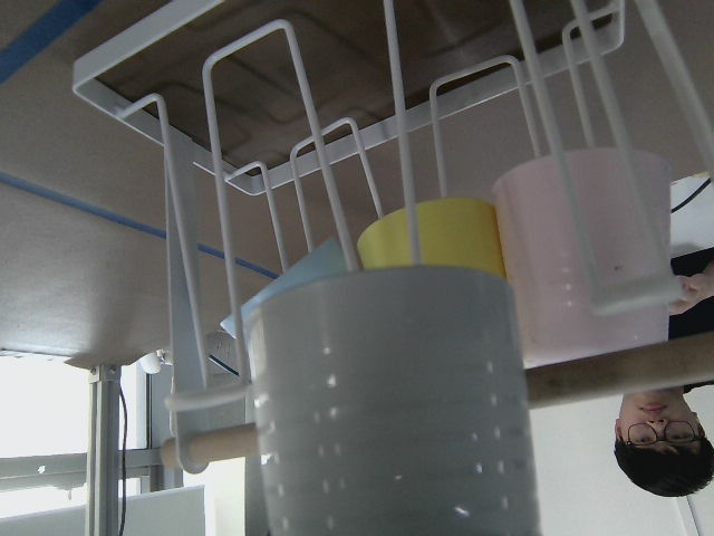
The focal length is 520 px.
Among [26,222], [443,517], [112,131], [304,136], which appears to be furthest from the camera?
[26,222]

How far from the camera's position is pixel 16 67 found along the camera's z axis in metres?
0.229

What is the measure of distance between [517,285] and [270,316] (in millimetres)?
135

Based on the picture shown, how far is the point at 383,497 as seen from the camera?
0.101 meters

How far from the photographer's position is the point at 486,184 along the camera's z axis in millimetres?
401

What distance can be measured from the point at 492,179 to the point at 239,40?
0.233m

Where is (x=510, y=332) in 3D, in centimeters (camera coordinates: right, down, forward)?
(3.6, 1.6, 12.3)

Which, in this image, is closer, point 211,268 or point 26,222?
point 26,222

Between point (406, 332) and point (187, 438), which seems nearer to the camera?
point (406, 332)

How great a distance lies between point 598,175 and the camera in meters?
0.199

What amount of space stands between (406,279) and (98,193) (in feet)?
0.958

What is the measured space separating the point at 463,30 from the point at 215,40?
0.115 meters

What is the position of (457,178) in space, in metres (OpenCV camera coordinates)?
(0.074, -0.066, 0.385)

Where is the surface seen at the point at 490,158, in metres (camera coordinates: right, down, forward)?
(0.093, -0.076, 0.364)

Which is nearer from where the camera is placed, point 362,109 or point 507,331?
point 507,331

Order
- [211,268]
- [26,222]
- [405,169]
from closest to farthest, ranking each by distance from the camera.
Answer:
[405,169] < [26,222] < [211,268]

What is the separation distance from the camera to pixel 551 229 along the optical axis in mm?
204

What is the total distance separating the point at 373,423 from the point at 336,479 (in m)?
0.014

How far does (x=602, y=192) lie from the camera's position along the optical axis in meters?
0.198

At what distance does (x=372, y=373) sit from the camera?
10.4 cm

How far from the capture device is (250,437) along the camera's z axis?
0.212 metres

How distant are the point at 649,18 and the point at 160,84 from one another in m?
0.211

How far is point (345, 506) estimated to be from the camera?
0.102 m
